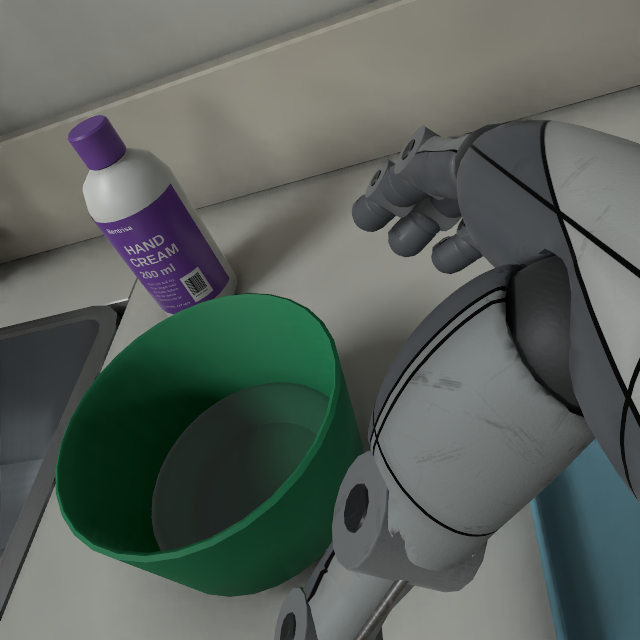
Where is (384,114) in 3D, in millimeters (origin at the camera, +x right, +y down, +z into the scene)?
(45, -143, 407)

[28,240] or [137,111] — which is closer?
[137,111]

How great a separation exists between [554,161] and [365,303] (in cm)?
23.9

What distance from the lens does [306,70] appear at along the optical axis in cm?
38.8

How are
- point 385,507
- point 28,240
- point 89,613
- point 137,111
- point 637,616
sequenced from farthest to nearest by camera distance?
1. point 28,240
2. point 137,111
3. point 89,613
4. point 637,616
5. point 385,507

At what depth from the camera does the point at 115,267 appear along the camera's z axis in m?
0.460

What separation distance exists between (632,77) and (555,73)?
49 mm

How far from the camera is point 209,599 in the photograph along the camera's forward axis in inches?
9.70

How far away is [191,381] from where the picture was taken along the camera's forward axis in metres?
0.277

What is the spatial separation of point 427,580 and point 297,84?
0.356 m

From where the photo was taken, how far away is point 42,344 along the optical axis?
17.52 inches

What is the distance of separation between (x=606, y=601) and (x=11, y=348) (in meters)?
0.425

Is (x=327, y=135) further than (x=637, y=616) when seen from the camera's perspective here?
Yes

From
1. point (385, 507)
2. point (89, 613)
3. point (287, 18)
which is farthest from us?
point (287, 18)

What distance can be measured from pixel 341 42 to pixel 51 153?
0.770ft

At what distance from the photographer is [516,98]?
0.393 metres

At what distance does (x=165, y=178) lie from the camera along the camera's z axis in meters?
0.323

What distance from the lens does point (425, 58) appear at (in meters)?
0.378

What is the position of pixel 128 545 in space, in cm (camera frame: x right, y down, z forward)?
(-7.1, 8.4, 21.8)

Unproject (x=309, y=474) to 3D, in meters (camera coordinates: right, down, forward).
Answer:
(-0.003, 0.049, 0.186)

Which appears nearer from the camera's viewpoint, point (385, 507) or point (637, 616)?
point (385, 507)

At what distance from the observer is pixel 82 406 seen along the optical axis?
0.241m

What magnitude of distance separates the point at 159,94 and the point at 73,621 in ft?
1.065
